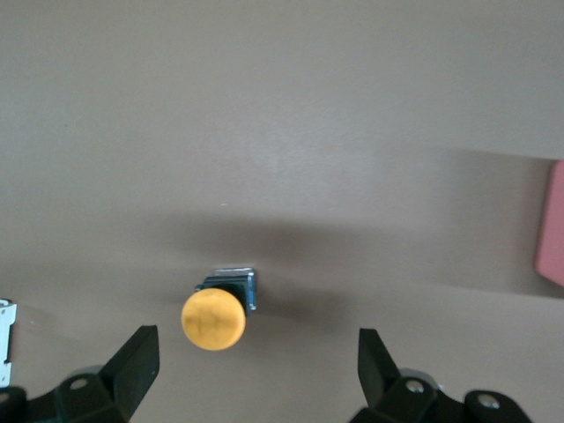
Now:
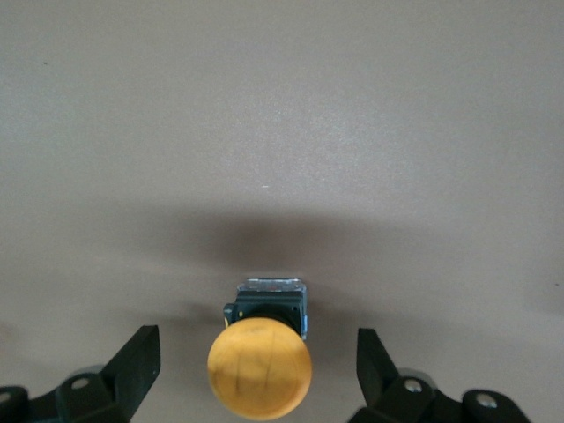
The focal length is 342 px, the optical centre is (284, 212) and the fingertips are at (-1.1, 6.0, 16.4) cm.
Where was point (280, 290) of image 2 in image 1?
[235, 275]
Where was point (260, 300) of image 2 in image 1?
[219, 282]
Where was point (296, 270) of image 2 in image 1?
[252, 261]
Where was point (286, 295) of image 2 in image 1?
[237, 278]
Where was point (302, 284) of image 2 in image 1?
[252, 270]
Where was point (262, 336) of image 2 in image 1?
[212, 298]
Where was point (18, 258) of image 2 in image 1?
[56, 258]
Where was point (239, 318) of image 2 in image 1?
[200, 290]
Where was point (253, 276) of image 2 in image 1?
[219, 267]
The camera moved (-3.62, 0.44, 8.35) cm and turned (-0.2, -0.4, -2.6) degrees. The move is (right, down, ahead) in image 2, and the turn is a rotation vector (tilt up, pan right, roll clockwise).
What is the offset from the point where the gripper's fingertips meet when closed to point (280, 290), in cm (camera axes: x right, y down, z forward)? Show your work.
In image 1: (235, 275)
Lens distortion: small
Without the rotation = (235, 275) rotated by (0.2, 0.4, 2.6) degrees = (235, 271)
Parallax in x = 235 - 280 = -45 px
Pixels from centre = 235 - 284 = -49 px
Depth = (focal length × move right - pixels from centre × move ahead) / parallax = (342 × (-3.62) - (-49) × 8.35) / (-45) = (-1238.04 - (-409.15)) / (-45) = -828.89 / (-45) = 18.4 cm
Right of the camera = (x - centre x) × depth / focal length = (280 - 284) × 18.4 / 342 = -0.2 cm
Down from the camera = (y - centre y) × depth / focal length = (290 - 212) × 18.4 / 342 = 4.2 cm
Offset = (right, down, depth) - fingertips = (-0.2, 4.2, 18.4) - (-1.1, 6.0, 16.4) = (0.9, -1.8, 2.0) cm
Would closing now pinch that exact spot? no
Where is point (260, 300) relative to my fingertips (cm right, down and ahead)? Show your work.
In image 1: (219, 282)
Lens distortion: small
Without the rotation = (219, 282) rotated by (0.2, 0.4, 2.6) degrees = (218, 278)
Parallax in x = 218 - 260 = -42 px
Pixels from centre = 218 - 284 = -66 px
Depth = (focal length × move right - pixels from centre × move ahead) / parallax = (342 × (-3.62) - (-66) × 8.35) / (-42) = (-1238.04 - (-551.1)) / (-42) = -686.94 / (-42) = 16.4 cm
Right of the camera = (x - centre x) × depth / focal length = (260 - 284) × 16.4 / 342 = -1.2 cm
Down from the camera = (y - centre y) × depth / focal length = (300 - 212) × 16.4 / 342 = 4.2 cm
Offset = (right, down, depth) - fingertips = (-1.2, 4.2, 16.4) - (-1.1, 6.0, 16.4) = (-0.1, -1.8, 0.0) cm
Would closing now pinch that exact spot? maybe
